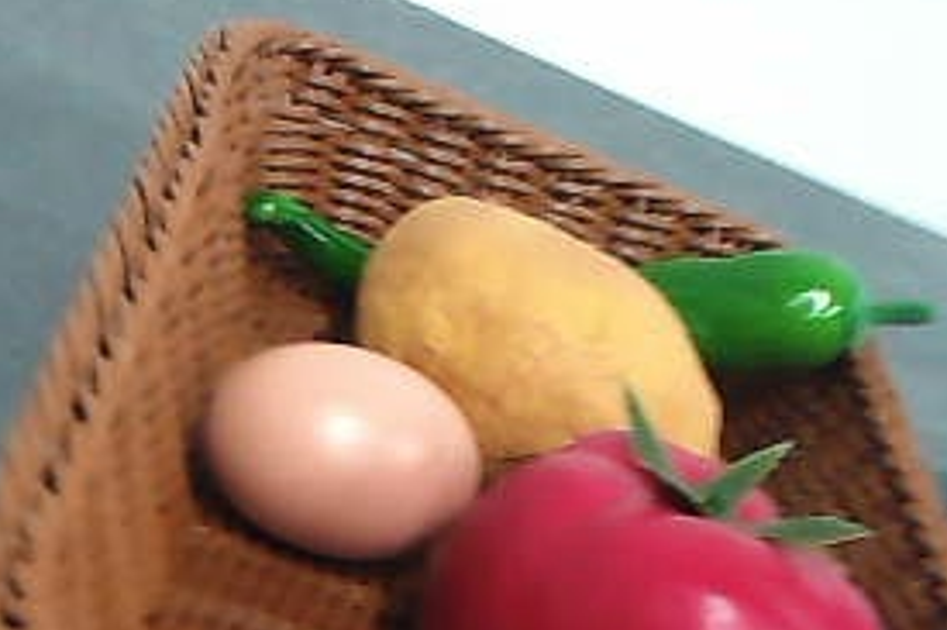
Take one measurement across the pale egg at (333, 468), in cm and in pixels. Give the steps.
Real size: about 4.2 cm
Edge pixels: (305, 552), (371, 356)
Size in pixels = sqrt((371 - 305)^2 + (552 - 356)^2) = 207 px
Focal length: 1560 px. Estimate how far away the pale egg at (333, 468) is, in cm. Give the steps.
Distance = focal length * real size / size in pixels = 1560 * 4.2 / 207 = 31.7 cm
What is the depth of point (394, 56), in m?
0.651
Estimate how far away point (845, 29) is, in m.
0.717
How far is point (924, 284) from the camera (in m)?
0.704
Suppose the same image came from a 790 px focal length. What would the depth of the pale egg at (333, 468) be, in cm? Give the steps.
Distance = focal length * real size / size in pixels = 790 * 4.2 / 207 = 16.0 cm
